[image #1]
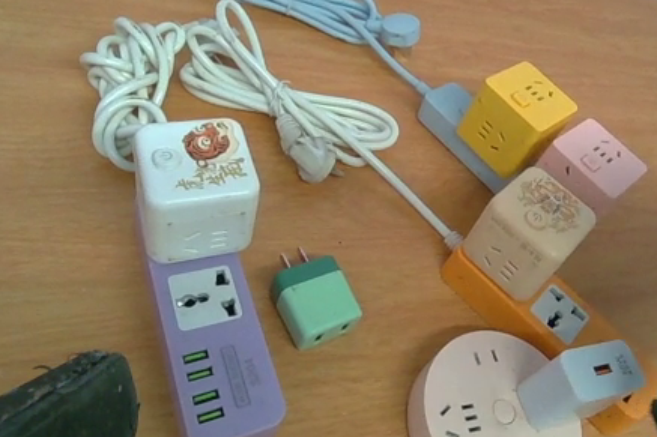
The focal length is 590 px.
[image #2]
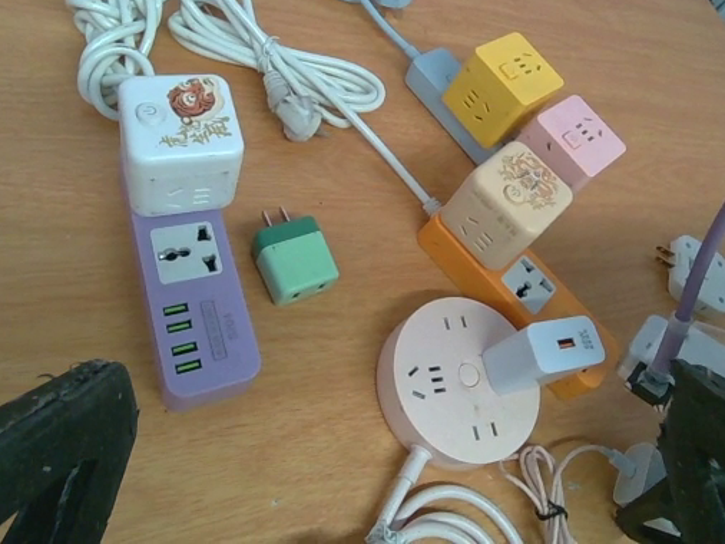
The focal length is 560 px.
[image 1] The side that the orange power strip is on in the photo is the right.
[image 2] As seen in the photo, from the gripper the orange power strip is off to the right.
